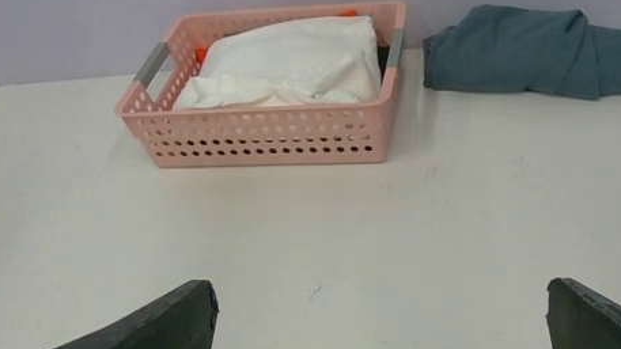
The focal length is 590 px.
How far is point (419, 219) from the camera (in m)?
0.564
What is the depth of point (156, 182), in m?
0.650
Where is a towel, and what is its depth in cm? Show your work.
Pixel: (517, 50)
Edge pixels: (537, 92), (543, 10)
Apparent size = √((543 - 537)² + (92 - 10)²) = 82 px
Physical size ≈ 9.9 cm
Distance from the camera = focal length · physical size / apparent size = 590 · 9.9 / 82 = 71.2 cm
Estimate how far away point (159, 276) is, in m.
0.555
